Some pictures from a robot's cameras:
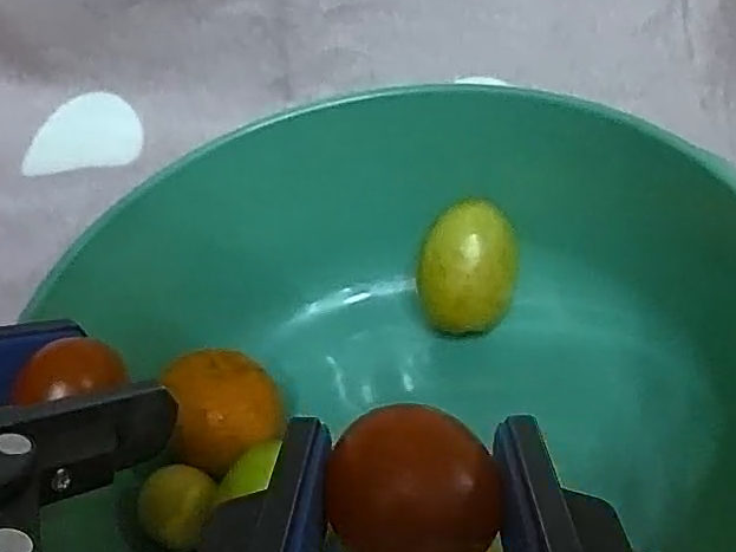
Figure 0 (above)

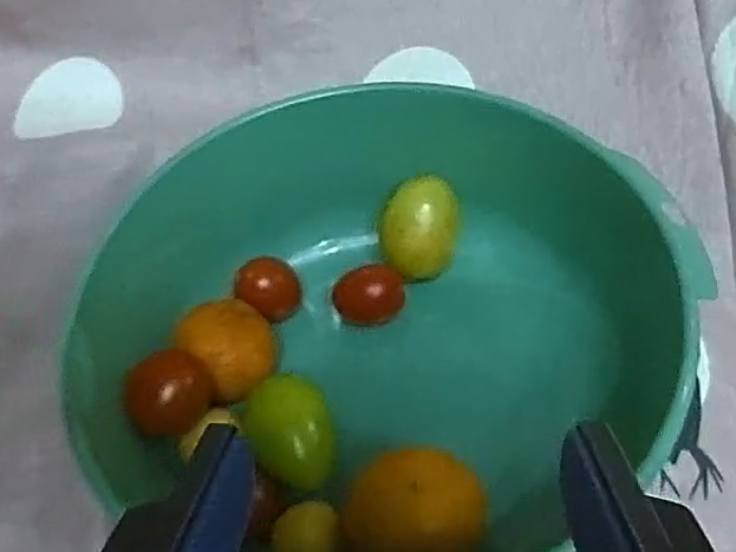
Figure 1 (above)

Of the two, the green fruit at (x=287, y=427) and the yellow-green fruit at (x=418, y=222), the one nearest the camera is the green fruit.
